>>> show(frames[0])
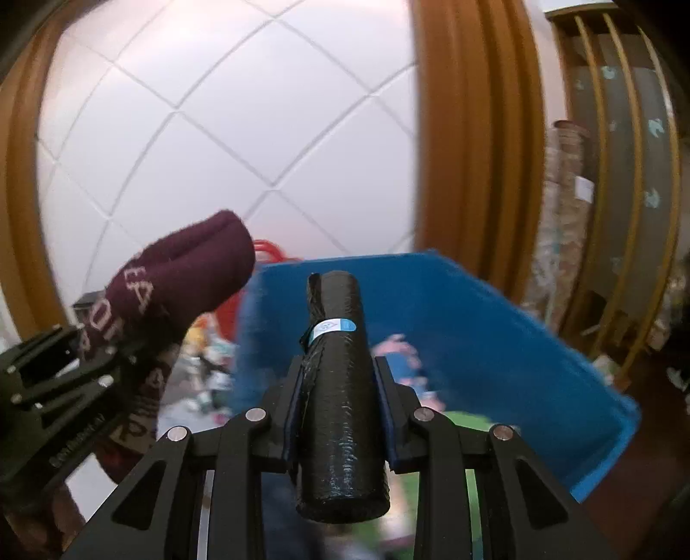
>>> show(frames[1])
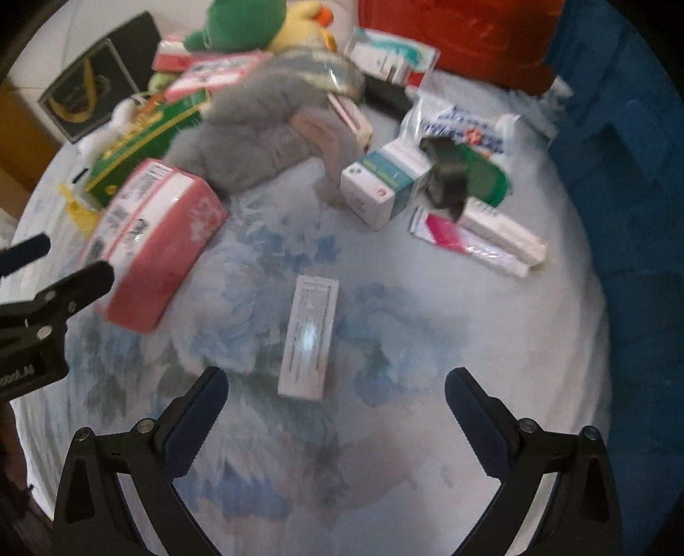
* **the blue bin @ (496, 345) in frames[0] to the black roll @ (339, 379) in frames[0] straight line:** 36.7 cm
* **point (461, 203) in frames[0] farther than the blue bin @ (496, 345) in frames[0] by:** 32.3 cm
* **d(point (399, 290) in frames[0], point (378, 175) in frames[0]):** 35.8 cm
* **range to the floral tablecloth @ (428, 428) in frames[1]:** 14.0 cm
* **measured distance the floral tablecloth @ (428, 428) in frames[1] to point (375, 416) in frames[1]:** 3.5 cm
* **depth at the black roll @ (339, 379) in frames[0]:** 9.5 cm
